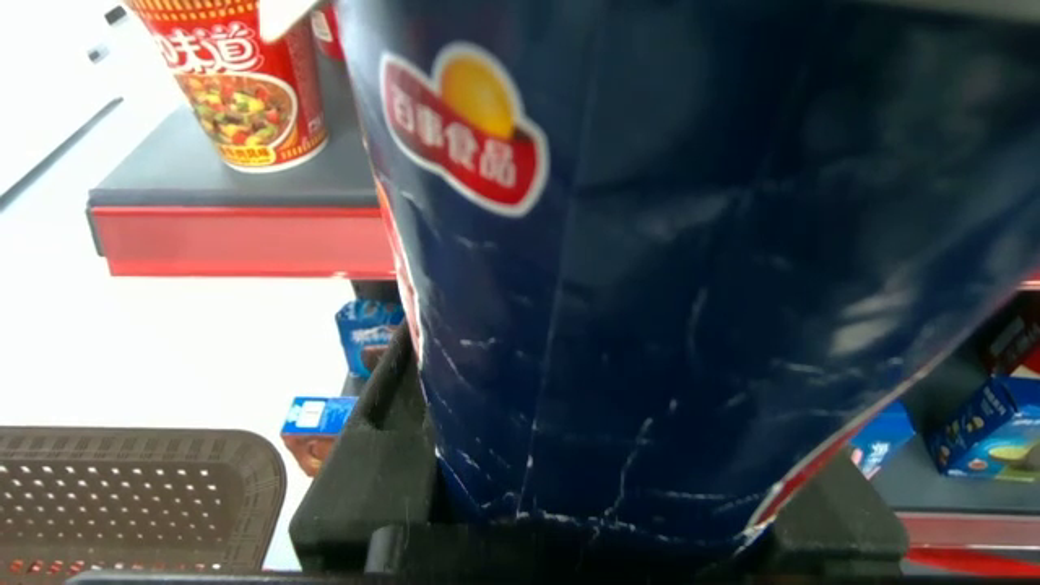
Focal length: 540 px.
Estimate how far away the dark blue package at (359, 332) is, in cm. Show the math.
True size ≈ 7.9 cm
Edge pixels: (346, 357), (378, 300)
Size in the image = √((378 - 346)² + (357 - 300)²) = 65 px
Depth = focal length × true size / size in the image = 540 × 7.9 / 65 = 65.6 cm
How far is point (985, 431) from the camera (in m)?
0.567
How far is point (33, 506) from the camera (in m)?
0.263
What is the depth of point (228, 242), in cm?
29.0
